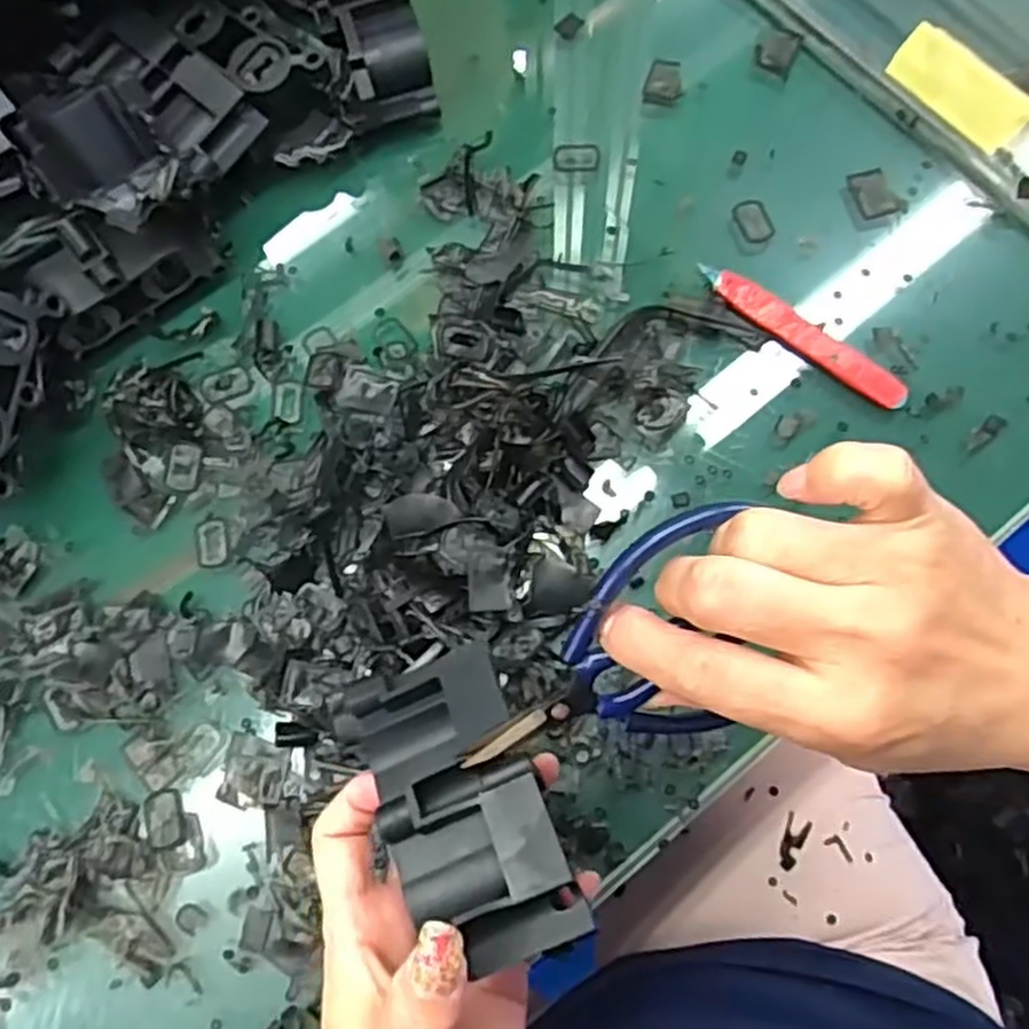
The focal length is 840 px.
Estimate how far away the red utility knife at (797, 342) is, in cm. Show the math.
Edge pixels: (700, 268), (904, 403)
Actual size across the line of sight ≈ 12.1 cm
Size in pixels = √((904 − 700)² + (403 − 268)²) = 245 px
Distance = focal length × actual size / size in pixels = 840 × 12.1 / 245 = 41.5 cm
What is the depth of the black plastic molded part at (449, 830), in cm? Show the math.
Edge pixels: (403, 673), (520, 963)
Actual size across the line of sight ≈ 9.7 cm
Size in pixels = √((520 − 403)² + (963 − 673)²) = 313 px
Distance = focal length × actual size / size in pixels = 840 × 9.7 / 313 = 26.0 cm
